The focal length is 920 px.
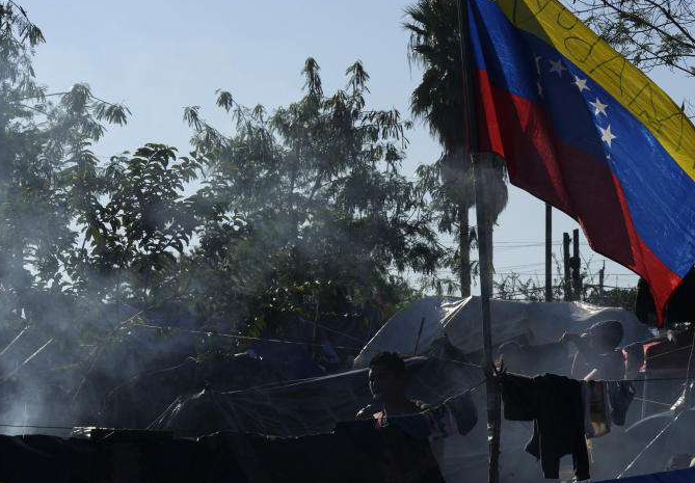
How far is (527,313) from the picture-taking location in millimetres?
16031

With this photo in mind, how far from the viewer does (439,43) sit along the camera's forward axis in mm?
23875

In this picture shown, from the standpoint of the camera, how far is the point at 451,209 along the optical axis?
2698cm

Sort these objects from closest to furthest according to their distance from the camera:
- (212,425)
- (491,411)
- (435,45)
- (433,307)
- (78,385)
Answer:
(491,411)
(212,425)
(78,385)
(433,307)
(435,45)

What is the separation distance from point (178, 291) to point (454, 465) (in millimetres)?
3690

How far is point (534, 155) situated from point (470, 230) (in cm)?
2025

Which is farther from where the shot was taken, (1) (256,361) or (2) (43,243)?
(1) (256,361)

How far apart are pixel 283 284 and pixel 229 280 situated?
111 centimetres

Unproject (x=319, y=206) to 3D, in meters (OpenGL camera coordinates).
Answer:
(-0.80, 1.01, -26.32)

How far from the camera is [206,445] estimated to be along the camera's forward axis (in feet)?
20.9

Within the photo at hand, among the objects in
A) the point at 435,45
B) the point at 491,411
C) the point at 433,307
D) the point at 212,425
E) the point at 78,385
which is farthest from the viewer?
the point at 435,45

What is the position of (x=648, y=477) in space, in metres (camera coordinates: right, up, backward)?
(1.64, -1.28, -5.08)

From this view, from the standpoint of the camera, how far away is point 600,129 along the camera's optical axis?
6.34 metres

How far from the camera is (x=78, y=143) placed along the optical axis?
10851mm

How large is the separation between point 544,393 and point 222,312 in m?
5.02

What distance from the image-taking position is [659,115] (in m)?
6.38

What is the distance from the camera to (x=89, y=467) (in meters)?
6.04

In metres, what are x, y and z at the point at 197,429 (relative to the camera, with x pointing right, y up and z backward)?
(-1.47, -1.85, -9.22)

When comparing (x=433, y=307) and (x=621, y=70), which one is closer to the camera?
(x=621, y=70)

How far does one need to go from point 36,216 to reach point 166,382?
3.19m

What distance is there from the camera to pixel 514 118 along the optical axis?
634cm

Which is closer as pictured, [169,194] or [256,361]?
[169,194]

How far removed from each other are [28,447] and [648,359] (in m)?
8.73
